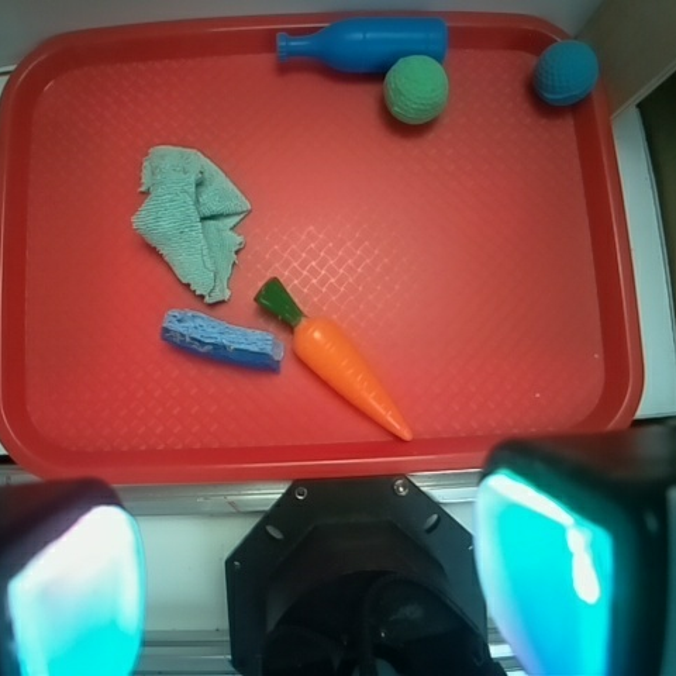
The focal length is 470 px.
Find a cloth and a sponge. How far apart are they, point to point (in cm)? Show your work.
Cloth: pixel (189, 217), depth ≈ 27.8 cm
Sponge: pixel (220, 341), depth ≈ 27.1 cm
Gap in the image plane ≈ 7.7 cm
Depth gap = 27.8 - 27.1 = 0.7 cm
Total distance = sqrt(gap in the image plane^2 + depth gap^2) = sqrt(7.7^2 + 0.7^2) = 7.7 cm
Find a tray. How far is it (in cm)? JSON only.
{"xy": [492, 280], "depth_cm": 29.2}
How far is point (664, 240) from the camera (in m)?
0.297
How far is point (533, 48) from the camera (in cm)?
29.7
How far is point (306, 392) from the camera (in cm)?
28.5
